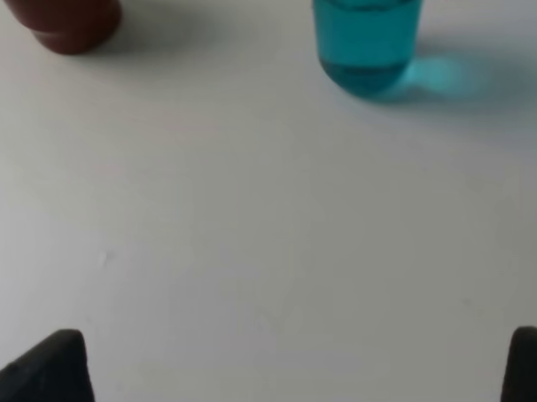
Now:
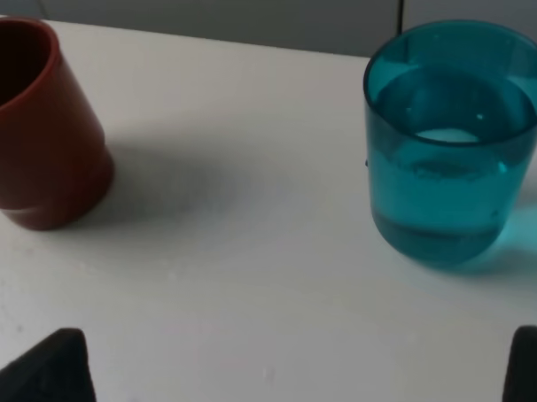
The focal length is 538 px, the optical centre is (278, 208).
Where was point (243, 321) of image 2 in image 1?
[219, 127]
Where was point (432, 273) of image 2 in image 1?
[360, 101]
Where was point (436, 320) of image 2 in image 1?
[357, 131]
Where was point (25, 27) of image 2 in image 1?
out of view
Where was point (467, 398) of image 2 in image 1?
[370, 179]
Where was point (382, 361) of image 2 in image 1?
[315, 156]
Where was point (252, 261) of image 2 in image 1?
[228, 87]
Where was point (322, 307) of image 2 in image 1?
[278, 120]
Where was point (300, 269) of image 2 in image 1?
[264, 94]
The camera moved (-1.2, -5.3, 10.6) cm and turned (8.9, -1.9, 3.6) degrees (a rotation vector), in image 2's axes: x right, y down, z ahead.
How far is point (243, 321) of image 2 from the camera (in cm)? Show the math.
Match in image 1: (219, 127)
Lens distortion: small
Corrected for the turn = (219, 127) rotated by (-8.9, 1.9, -3.6) degrees = (235, 214)
Parallax in y = 214 − 321 = -107 px
Pixels from centre = 214 − 208 = 6 px
Depth = (focal length × move down − pixels from centre × move ahead) ÷ parallax = (538 × (-5.3) − 6 × 10.6) ÷ (-107) = (-2851.4 − 63.6) ÷ (-107) = -2915 ÷ (-107) = 27.2 cm
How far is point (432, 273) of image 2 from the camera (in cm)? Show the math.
Match in image 1: (360, 101)
Lens distortion: small
Corrected for the turn = (360, 101) rotated by (-8.9, 1.9, -3.6) degrees = (372, 180)
Parallax in y = 180 − 273 = -93 px
Pixels from centre = 180 − 208 = -28 px
Depth = (focal length × move down − pixels from centre × move ahead) ÷ parallax = (538 × (-5.3) − (-28) × 10.6) ÷ (-93) = (-2851.4 − (-296.8)) ÷ (-93) = -2554.6 ÷ (-93) = 27.5 cm
